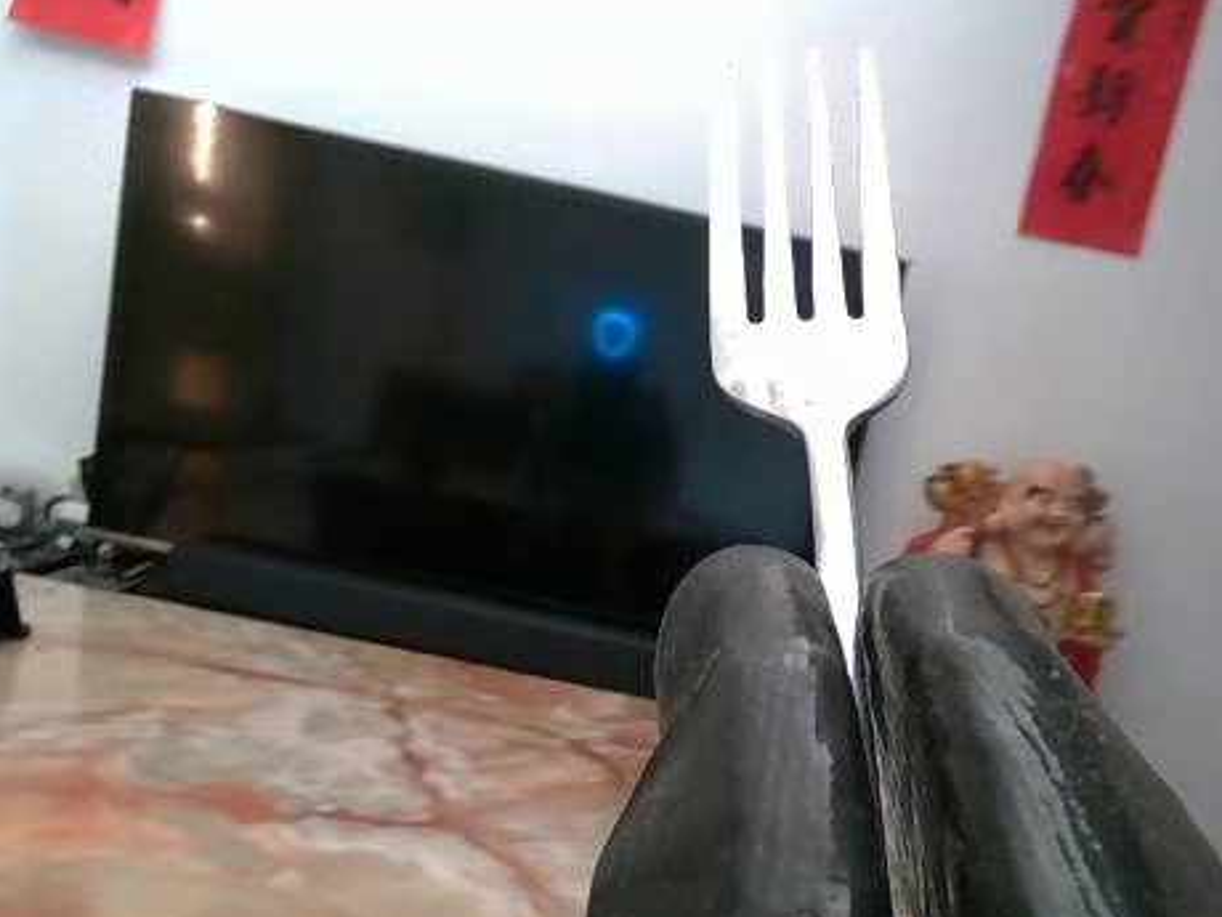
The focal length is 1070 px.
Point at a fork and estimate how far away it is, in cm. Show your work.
Position in the image: (811, 373)
Opposite edges: (716, 377), (907, 360)
Apparent size = √((907 − 716)² + (377 − 360)²) = 192 px
True size ≈ 2.3 cm
Distance = focal length × true size / apparent size = 1070 × 2.3 / 192 = 12.8 cm
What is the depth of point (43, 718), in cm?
63.6
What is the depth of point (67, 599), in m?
0.878
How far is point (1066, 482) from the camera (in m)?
1.435
